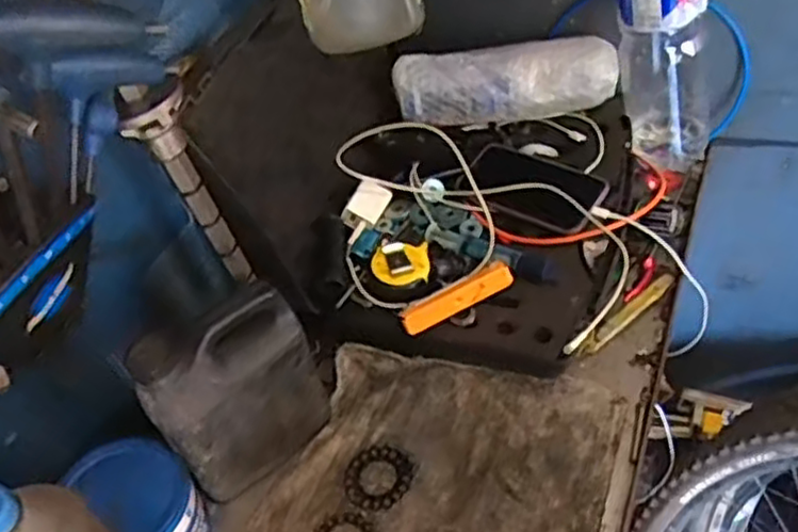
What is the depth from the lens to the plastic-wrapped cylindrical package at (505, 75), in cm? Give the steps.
Edge pixels: (395, 95), (618, 71)
Actual size across the line of sight ≈ 25.7 cm
Size in the image = √((618 − 395)² + (95 − 71)²) = 224 px
Focal length ≈ 740 px
Distance = focal length × actual size ÷ size in the image = 740 × 25.7 ÷ 224 = 84.9 cm
